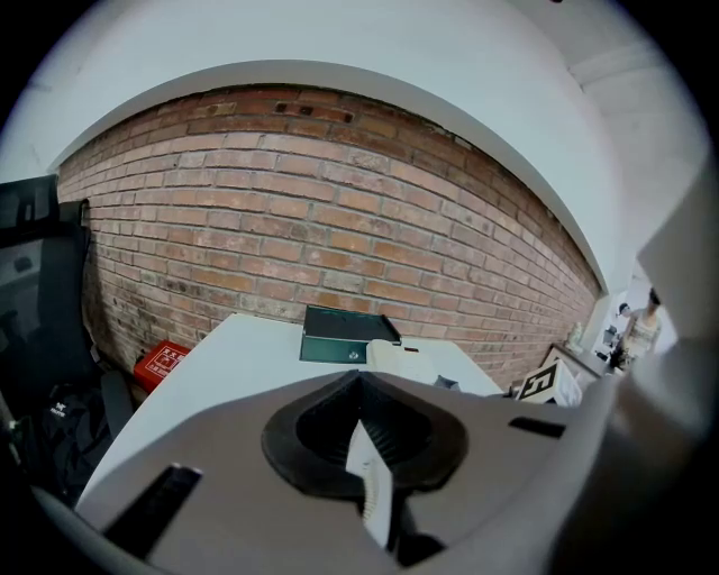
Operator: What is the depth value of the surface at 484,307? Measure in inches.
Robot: 23.6 inches
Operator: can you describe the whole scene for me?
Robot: a wide fisheye camera looks across a white table pushed up near a red brick wall, with a dark green box and a pale item next to it at the far end. there's a black chair and a red box with white writing on the left, and a black and white marker on the right. someone is standing in the background at the far right, and the gripper's parts fill the bottom of the view.
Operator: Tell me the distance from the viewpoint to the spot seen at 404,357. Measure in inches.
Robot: 14.1 inches
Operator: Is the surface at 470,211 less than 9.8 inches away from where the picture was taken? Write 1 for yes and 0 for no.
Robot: 0
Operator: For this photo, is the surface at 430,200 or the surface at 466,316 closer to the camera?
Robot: The surface at 430,200
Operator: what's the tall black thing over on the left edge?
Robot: an office chair
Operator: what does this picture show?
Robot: a fisheye view from a gripper over a white table, with an open green box on it and a brick wall behind.
